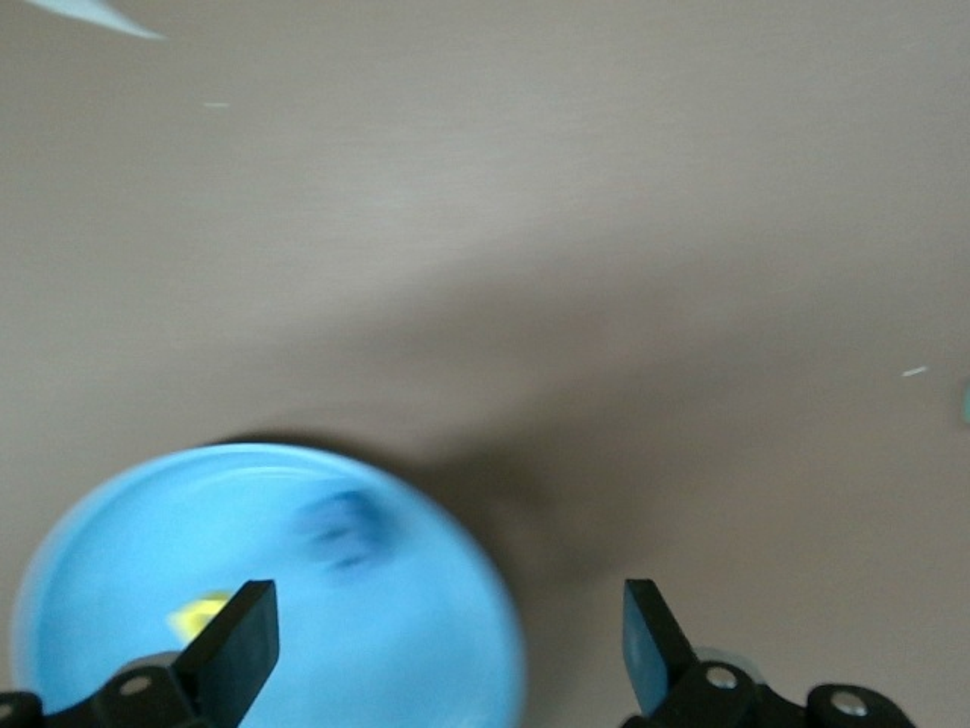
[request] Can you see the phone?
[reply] Nope.
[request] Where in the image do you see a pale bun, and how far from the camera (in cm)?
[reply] Not in view.
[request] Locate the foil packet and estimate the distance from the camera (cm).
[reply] Not in view.
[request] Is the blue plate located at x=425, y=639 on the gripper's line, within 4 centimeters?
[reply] Nope.
